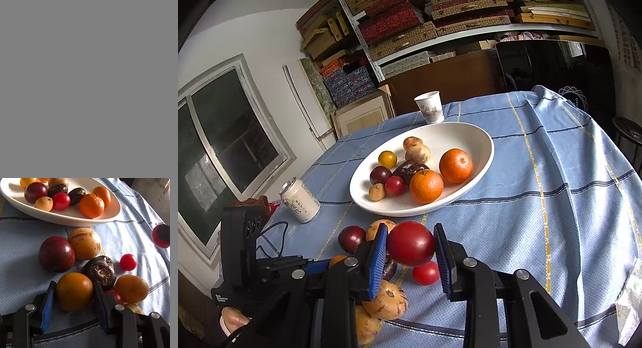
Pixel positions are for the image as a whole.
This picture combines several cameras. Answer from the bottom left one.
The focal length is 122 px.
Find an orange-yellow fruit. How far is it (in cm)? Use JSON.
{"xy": [74, 294], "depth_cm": 10.1}
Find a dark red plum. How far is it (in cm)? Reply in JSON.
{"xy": [56, 254], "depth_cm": 11.7}
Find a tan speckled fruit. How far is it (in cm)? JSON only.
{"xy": [84, 243], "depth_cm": 14.1}
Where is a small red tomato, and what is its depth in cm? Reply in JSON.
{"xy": [128, 261], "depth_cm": 16.7}
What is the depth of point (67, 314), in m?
0.117
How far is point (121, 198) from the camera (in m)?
0.351
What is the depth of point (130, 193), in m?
0.431
